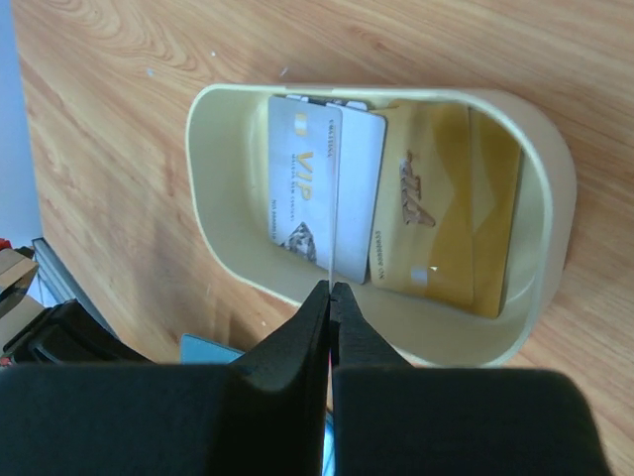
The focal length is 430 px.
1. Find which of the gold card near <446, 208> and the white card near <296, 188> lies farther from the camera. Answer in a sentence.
Depth comparison of the gold card near <446, 208> and the white card near <296, 188>: the farther is the white card.
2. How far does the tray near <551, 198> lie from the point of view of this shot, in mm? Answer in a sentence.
In camera coordinates, the tray near <551, 198> has a depth of 115 mm.
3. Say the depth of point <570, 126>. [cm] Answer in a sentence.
Point <570, 126> is at a depth of 14.3 cm.
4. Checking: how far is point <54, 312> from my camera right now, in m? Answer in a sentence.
Along the camera's viewing axis, point <54, 312> is 0.337 m out.
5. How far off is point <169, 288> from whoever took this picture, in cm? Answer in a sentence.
The camera sees point <169, 288> at a depth of 41.2 cm.
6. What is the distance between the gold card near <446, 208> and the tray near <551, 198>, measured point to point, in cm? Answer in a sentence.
The Euclidean distance from the gold card near <446, 208> to the tray near <551, 198> measures 6.2 cm.
